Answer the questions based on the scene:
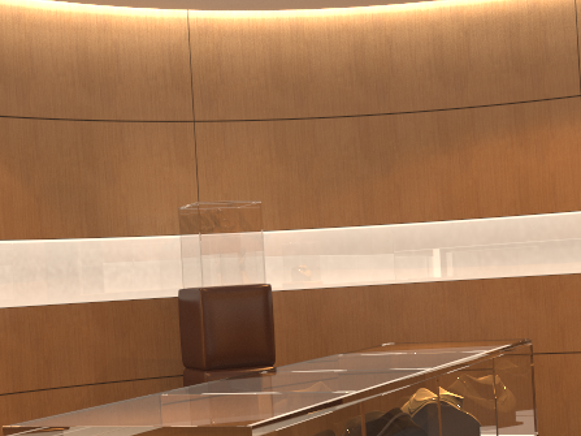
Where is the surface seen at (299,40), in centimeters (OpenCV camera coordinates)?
(6, -119, 786)

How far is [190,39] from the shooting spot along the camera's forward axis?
25.2 feet

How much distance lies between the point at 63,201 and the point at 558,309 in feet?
10.7

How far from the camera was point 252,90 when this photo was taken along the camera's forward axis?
7.79m

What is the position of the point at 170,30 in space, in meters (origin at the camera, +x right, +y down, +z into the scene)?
(-0.79, -1.23, 7.64)

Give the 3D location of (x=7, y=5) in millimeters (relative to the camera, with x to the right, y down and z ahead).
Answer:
(-1721, -1283, 7060)

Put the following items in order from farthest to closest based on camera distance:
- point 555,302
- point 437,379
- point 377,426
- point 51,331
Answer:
point 555,302 > point 51,331 > point 437,379 > point 377,426

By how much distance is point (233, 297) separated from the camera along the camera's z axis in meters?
6.76

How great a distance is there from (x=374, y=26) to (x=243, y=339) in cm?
245

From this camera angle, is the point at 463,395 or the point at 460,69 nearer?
the point at 463,395

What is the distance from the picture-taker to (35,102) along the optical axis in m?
7.13

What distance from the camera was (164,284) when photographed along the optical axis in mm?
7498

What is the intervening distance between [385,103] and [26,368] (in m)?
2.95

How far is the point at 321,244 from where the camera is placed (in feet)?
25.6

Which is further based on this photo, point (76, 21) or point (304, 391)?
point (76, 21)

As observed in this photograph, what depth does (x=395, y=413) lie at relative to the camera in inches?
117

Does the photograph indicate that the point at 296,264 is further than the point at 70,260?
Yes

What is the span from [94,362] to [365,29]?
2876mm

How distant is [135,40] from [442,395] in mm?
4717

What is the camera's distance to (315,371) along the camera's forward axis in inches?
137

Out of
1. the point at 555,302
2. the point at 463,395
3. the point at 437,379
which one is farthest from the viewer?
the point at 555,302

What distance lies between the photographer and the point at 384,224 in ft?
25.7

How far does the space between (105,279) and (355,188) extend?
1796 millimetres
